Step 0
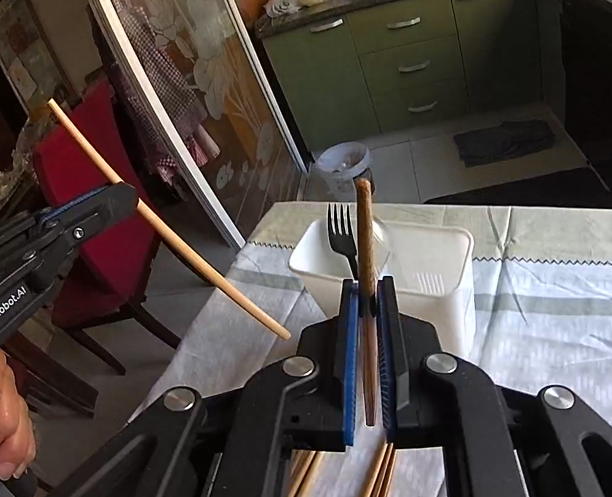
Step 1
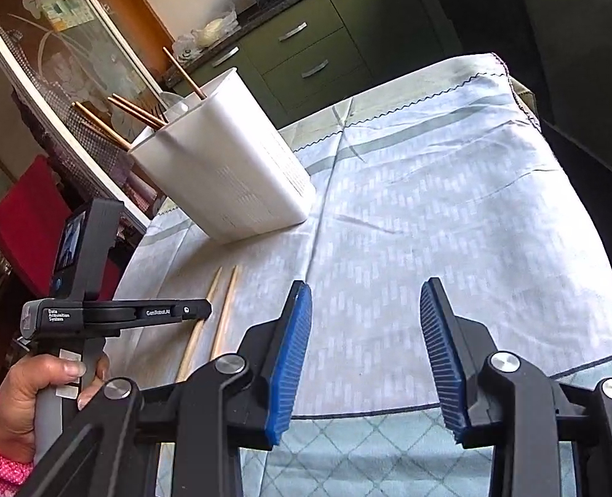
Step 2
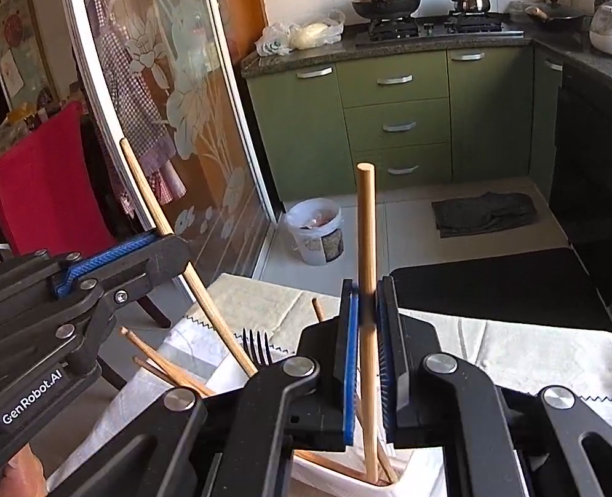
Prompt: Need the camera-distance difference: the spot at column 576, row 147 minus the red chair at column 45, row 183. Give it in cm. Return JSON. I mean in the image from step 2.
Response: {"result_cm": 17.3}

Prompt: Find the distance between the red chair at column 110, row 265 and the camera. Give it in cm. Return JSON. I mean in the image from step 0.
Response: {"result_cm": 107.2}

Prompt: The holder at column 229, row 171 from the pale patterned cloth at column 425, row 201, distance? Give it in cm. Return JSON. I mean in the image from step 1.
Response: {"result_cm": 17.6}

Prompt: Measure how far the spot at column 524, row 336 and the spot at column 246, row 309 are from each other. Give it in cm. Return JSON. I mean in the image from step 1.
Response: {"result_cm": 23.5}

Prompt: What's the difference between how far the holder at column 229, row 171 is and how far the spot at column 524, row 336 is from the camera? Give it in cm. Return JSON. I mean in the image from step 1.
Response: {"result_cm": 15.1}

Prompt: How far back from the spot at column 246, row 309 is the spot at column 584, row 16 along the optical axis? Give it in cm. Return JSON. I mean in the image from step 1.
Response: {"result_cm": 20.7}

